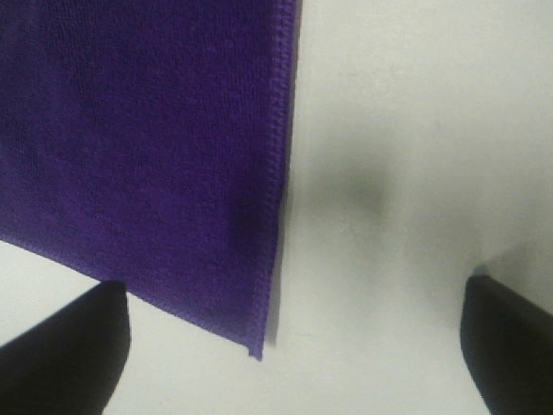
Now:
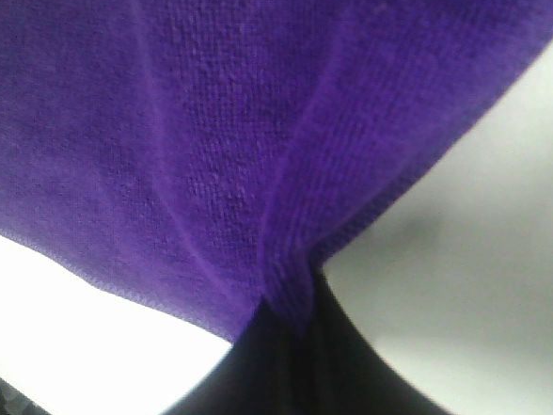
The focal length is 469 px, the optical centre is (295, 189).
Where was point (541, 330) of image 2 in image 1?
[289, 234]
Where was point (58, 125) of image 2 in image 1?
out of view
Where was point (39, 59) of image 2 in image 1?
out of view
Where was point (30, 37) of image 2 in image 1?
out of view
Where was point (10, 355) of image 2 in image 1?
out of view
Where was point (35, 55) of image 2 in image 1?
out of view
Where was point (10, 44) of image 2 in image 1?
out of view
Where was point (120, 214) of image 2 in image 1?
[19, 187]
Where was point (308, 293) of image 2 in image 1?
on the gripper
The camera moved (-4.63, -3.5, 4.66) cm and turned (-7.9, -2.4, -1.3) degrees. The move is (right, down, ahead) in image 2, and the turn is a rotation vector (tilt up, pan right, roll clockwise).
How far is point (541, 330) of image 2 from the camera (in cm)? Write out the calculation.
Match in image 1: (289, 234)
Lens distortion: small
Without the rotation = (289, 234) rotated by (7.9, 2.4, 1.3) degrees = (308, 169)
Parallax in x = 308 - 541 = -233 px
Pixels from centre = 308 - 295 = 13 px
Depth = (focal length * move right - pixels from centre * move ahead) / parallax = (469 * (-4.63) - 13 * 4.66) / (-233) = (-2171.47 - 60.58) / (-233) = -2232.05 / (-233) = 9.6 cm
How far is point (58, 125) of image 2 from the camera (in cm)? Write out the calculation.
Match in image 1: out of view, so can't triangulate
Estimated depth ~ 13.0 cm
